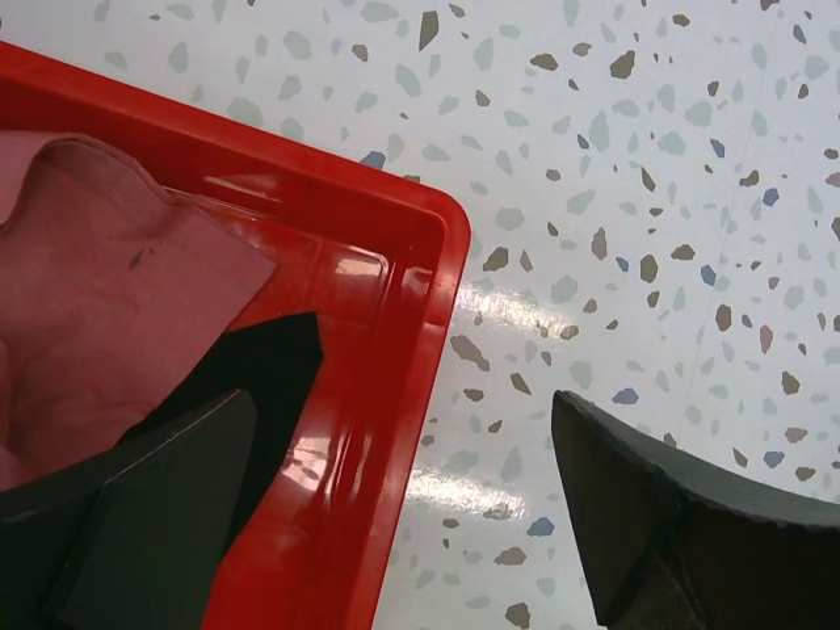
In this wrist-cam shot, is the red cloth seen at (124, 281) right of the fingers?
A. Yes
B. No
B. No
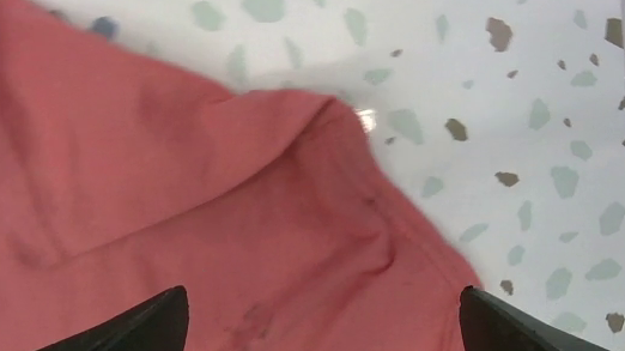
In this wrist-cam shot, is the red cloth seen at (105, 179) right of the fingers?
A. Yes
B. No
B. No
